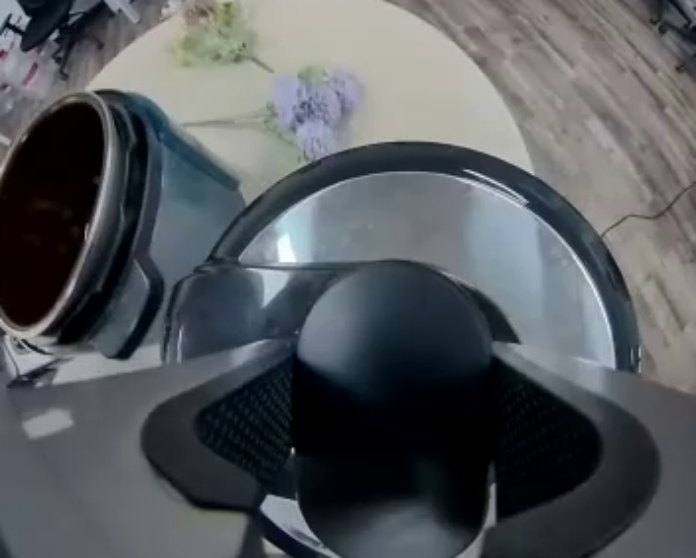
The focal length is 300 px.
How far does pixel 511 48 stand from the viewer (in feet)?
3.474

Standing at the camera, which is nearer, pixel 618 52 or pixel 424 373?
pixel 424 373

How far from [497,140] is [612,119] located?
4.490 feet

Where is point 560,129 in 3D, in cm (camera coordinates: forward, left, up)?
(101.9, -97.0, 65.0)

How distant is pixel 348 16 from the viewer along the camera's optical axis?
40.1cm

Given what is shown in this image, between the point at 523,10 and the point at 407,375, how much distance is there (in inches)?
79.72

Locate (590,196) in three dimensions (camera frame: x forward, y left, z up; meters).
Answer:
(0.994, -1.047, 0.312)

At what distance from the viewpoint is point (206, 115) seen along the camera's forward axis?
0.429 m

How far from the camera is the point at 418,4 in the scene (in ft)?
3.757

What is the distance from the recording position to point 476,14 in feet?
3.581

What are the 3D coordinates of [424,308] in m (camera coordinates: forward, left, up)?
(0.099, -0.025, -0.010)

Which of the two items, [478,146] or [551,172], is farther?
[551,172]

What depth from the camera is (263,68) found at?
416 millimetres

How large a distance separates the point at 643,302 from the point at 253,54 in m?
1.625

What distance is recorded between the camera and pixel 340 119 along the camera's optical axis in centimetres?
38.7

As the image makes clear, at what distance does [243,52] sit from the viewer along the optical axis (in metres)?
0.409

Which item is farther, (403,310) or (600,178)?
(600,178)

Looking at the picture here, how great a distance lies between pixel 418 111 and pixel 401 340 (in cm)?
38.2

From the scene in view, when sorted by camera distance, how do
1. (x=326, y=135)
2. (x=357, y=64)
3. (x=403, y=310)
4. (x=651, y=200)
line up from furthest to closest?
(x=651, y=200), (x=357, y=64), (x=326, y=135), (x=403, y=310)

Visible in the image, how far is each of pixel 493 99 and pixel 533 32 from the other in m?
1.455

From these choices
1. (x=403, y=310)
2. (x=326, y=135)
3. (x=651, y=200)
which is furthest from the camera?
(x=651, y=200)

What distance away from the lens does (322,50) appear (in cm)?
40.2

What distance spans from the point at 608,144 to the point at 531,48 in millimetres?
657
